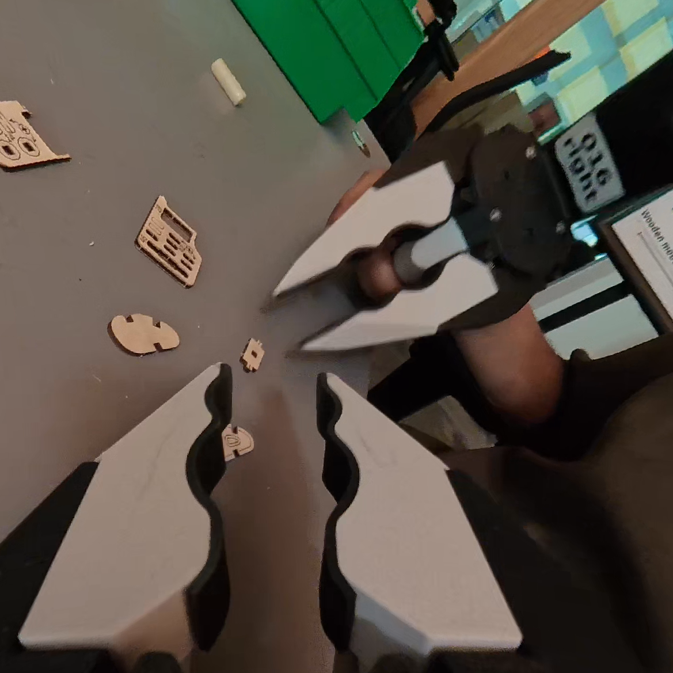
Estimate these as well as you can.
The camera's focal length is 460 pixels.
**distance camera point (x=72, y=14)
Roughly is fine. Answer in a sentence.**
Measured from the camera, point (x=72, y=14) is 9 inches away.

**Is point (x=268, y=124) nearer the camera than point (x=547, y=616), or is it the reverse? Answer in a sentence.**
Out of point (x=268, y=124) and point (x=547, y=616), closest to the camera is point (x=547, y=616).

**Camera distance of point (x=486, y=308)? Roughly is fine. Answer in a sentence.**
In this image, the depth of point (x=486, y=308) is roughly 9 inches.

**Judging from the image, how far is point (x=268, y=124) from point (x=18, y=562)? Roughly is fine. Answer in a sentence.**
A straight line from point (x=268, y=124) to point (x=18, y=562) would be 14 inches long.

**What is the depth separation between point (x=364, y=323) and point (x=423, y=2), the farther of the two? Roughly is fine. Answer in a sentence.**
Along the optical axis, point (x=423, y=2) is offset behind point (x=364, y=323) by 51 inches.

